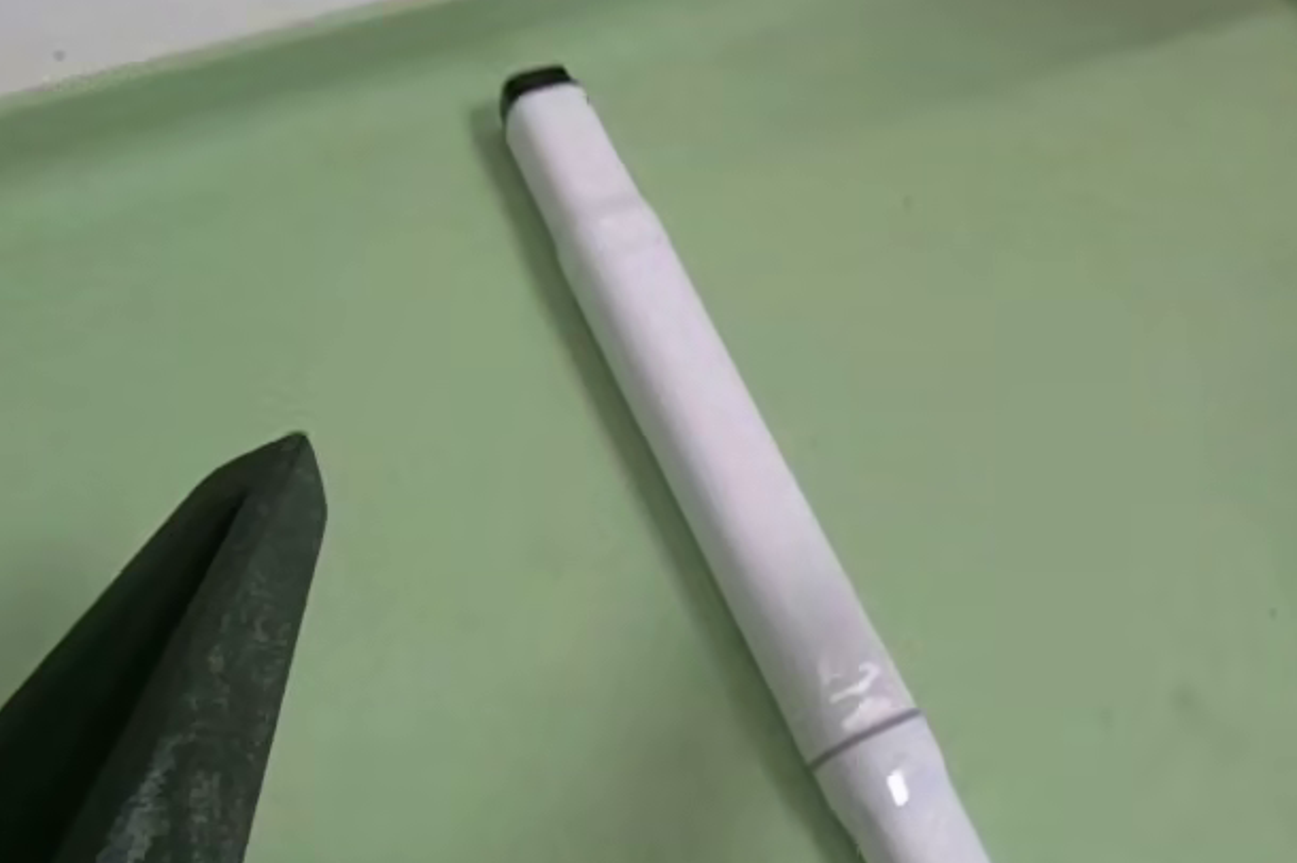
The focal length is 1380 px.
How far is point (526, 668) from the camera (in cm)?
19.2
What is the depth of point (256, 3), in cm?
22.9
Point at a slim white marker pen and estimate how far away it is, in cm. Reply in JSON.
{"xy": [860, 730], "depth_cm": 18.1}
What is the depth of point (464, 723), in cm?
18.8
